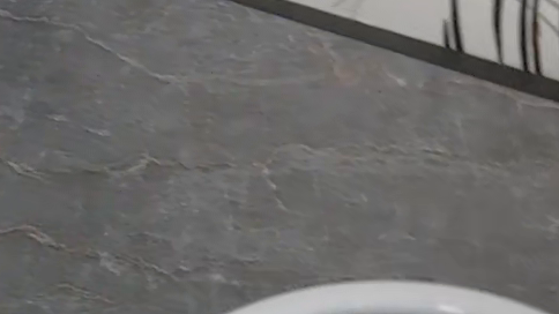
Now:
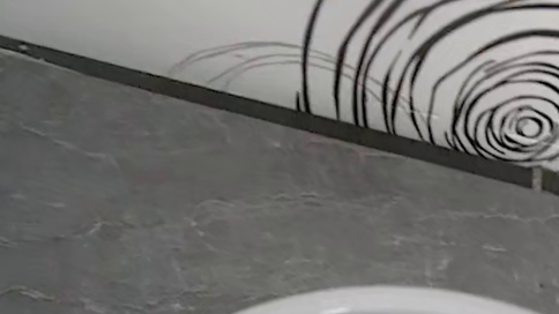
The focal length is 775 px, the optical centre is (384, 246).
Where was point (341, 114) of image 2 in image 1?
[504, 55]
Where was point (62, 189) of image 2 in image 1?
[114, 114]
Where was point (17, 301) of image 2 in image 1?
[20, 244]
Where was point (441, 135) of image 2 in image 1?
out of view
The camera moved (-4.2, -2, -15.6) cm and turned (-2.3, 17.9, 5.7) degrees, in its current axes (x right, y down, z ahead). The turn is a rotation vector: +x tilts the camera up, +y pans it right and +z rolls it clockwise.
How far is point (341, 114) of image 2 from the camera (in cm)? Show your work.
In image 1: (504, 55)
Lens distortion: small, but non-square pixels can throw off triangulation
Estimated depth ≈ 55.1 cm
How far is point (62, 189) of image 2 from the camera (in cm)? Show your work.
In image 1: (114, 114)
Lens distortion: small, but non-square pixels can throw off triangulation
Estimated depth ≈ 44.9 cm
